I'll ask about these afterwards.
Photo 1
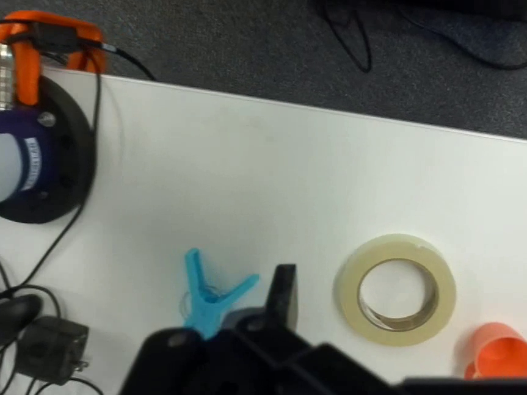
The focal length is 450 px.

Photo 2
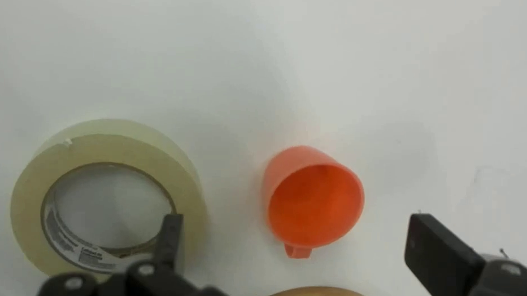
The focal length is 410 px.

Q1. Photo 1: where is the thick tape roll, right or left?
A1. right

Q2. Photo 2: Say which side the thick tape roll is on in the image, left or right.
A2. left

